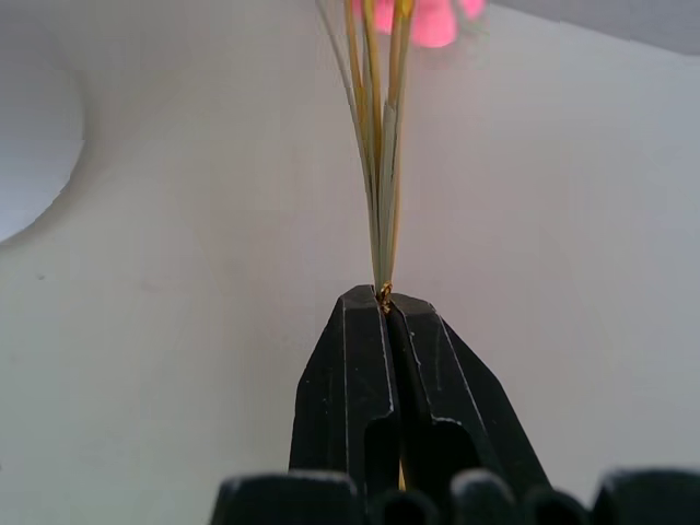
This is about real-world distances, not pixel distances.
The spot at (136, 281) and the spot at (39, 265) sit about 30 millimeters from each other.
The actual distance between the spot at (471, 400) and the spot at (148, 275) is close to 107 millimeters.
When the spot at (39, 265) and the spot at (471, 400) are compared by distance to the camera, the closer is the spot at (471, 400).
